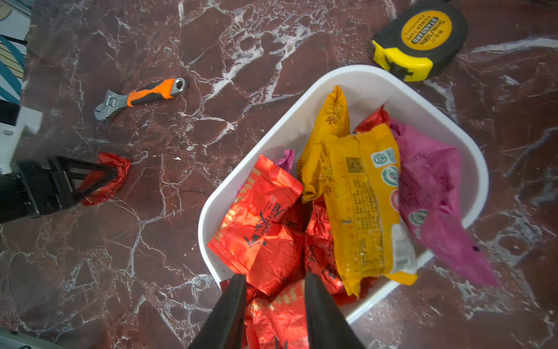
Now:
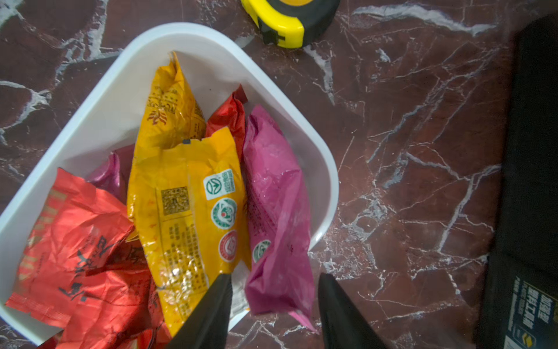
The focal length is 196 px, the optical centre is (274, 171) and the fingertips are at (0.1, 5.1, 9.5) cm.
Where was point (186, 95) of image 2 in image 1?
[346, 109]
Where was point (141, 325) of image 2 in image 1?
[296, 279]
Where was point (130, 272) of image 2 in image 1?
[294, 232]
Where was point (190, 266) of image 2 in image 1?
[369, 208]
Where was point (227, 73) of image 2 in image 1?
[371, 98]
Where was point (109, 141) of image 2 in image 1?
[281, 144]
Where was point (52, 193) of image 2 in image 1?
[253, 170]
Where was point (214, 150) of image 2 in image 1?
[375, 138]
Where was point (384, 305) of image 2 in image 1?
out of view
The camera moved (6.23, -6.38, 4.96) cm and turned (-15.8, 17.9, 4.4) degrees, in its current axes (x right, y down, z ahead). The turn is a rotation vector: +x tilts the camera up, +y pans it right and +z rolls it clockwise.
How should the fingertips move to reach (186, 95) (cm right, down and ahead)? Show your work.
Match in image 1: (346, 109)
Lens distortion: small
Without the rotation = (346, 109) rotated by (15.8, -17.9, -4.4) degrees = (279, 45)
Parallax in x = 279 − 186 = 93 px
Pixels from centre = 279 − 274 = 5 px
Depth = (focal length × move right − pixels from centre × move ahead) / parallax = (196 × 6.23 − 5 × 4.96) / 93 = (1221.08 − 24.8) / 93 = 1196.28 / 93 = 12.9 cm
Right of the camera ≈ -5.8 cm
Down from the camera ≈ -4.7 cm
From the fingertips = (right, down, depth) − fingertips = (-5.8, -4.7, 12.9) − (0.1, 5.1, 9.5) = (-5.9, -9.8, 3.4) cm
If I closed now, would that point be between the fingertips? no
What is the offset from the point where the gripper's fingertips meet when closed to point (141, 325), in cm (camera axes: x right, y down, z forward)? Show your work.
Match in image 1: (296, 279)
Lens distortion: small
Without the rotation = (296, 279) rotated by (15.8, -17.9, -4.4) degrees = (240, 217)
Parallax in y = 217 − 325 = -108 px
Pixels from centre = 217 − 171 = 46 px
Depth = (focal length × move down − pixels from centre × move ahead) / parallax = (196 × (-6.38) − 46 × 4.96) / (-108) = (-1250.48 − 228.16) / (-108) = -1478.64 / (-108) = 13.7 cm
Right of the camera ≈ -9.2 cm
Down from the camera ≈ 10.1 cm
From the fingertips = (right, down, depth) − fingertips = (-9.2, 10.1, 13.7) − (0.1, 5.1, 9.5) = (-9.3, 5.0, 4.2) cm
If I closed now, would that point be between the fingertips? no
